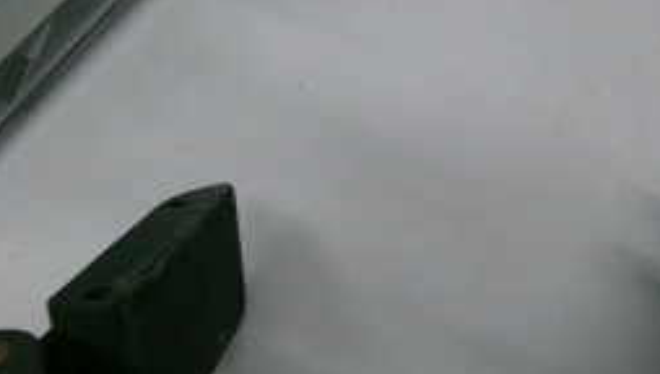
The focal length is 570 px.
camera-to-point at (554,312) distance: 0.103 metres
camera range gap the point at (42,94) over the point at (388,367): 0.039 metres
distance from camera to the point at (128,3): 0.152 metres
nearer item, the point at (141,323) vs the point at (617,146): the point at (141,323)
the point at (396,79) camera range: 0.133 metres
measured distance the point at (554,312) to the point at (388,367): 0.034 metres
